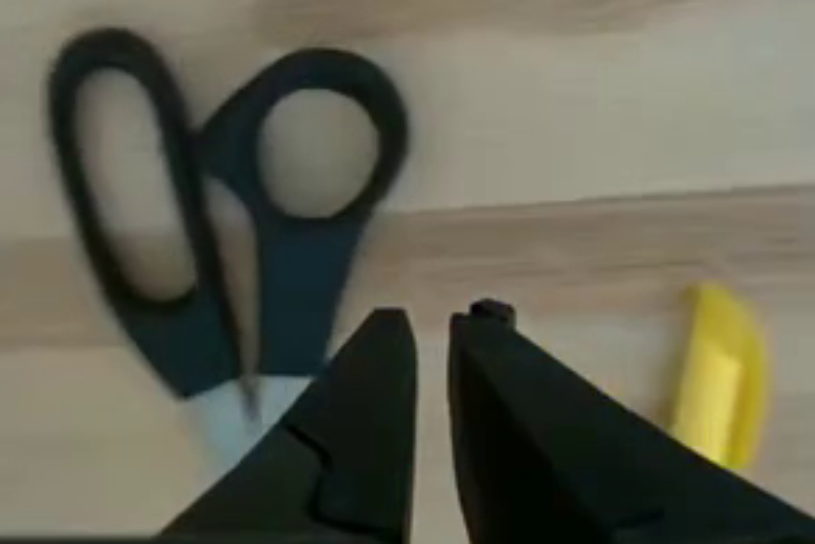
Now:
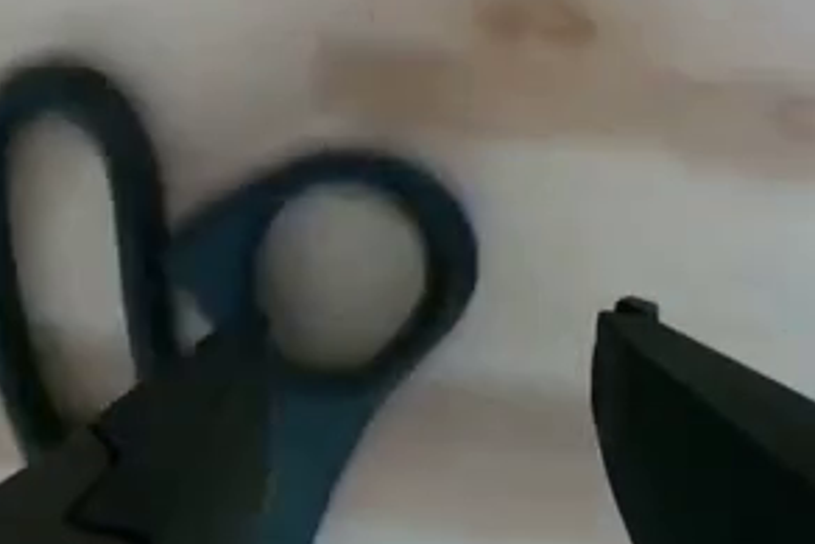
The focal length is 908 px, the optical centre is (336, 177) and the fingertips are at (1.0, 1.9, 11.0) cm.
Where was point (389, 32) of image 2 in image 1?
out of view
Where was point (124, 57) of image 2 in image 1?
[135, 22]
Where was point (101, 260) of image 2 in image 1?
[150, 171]
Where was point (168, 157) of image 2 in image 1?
[181, 83]
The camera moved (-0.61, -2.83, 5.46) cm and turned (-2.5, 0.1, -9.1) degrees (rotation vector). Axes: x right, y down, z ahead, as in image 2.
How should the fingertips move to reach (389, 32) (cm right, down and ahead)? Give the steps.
Same point in image 1: out of view, so can't triangulate
Depth by eye ≈ 12.8 cm
Right of the camera = (x - centre x) × depth / focal length = (389 - 336) × 12.8 / 908 = 0.7 cm
Down from the camera = (y - centre y) × depth / focal length = (32 - 177) × 12.8 / 908 = -2.0 cm
From the fingertips = (right, down, depth) - fingertips = (0.7, -2.0, 12.8) - (1.0, 1.9, 11.0) = (-0.3, -3.9, 1.8) cm
Between the fingers? no
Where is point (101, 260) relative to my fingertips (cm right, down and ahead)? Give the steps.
Same point in image 1: (150, 171)
Lens distortion: small
Corrected for the turn = (150, 171) rotated by (2.5, -0.1, 9.1) degrees = (154, 102)
Shift in y = 102 - 260 = -158 px
Pixels from centre = 102 - 177 = -75 px
Depth = (focal length × move down - pixels from centre × move ahead) / shift = (908 × (-2.83) - (-75) × 5.46) / (-158) = (-2569.64 - (-409.5)) / (-158) = -2160.14 / (-158) = 13.7 cm
Right of the camera = (x - centre x) × depth / focal length = (101 - 336) × 13.7 / 908 = -3.5 cm
Down from the camera = (y - centre y) × depth / focal length = (260 - 177) × 13.7 / 908 = 1.3 cm
From the fingertips = (right, down, depth) - fingertips = (-3.5, 1.3, 13.7) - (1.0, 1.9, 11.0) = (-4.5, -0.6, 2.7) cm
Between the fingers? no
